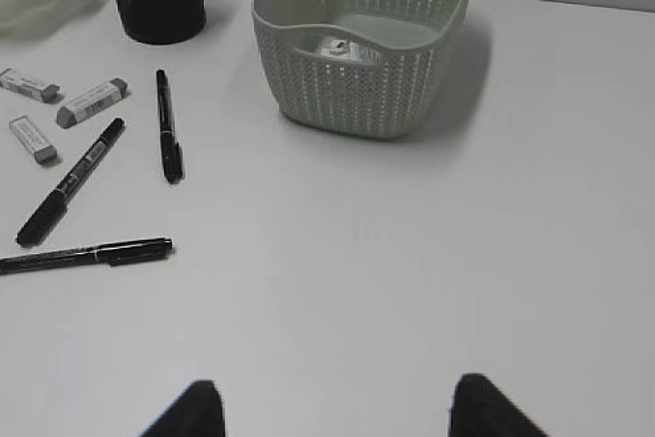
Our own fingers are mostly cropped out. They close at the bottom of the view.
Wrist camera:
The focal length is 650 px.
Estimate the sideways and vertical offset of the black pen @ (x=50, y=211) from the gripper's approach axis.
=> Left: 19.6 cm, down: 6.3 cm.
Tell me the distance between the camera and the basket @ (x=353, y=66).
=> 46.0 cm.
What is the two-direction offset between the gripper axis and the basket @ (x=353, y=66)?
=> Right: 1.7 cm, up: 2.8 cm.
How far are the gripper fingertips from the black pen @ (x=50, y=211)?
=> 40.2 cm.
